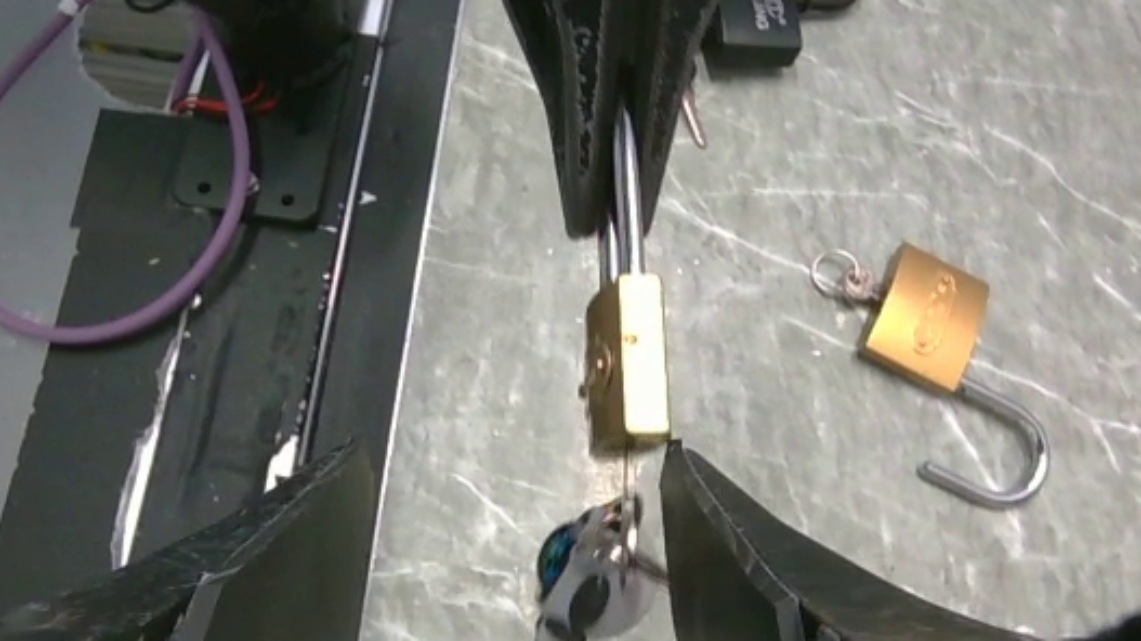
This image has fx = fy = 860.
Width of the brass padlock near (x=923, y=330) please. I need it in inches. A rough figure will do. -> 2 inches
What distance separates the brass padlock near (x=923, y=330) from the camera? I need it in inches. A rough figure will do. -> 17 inches
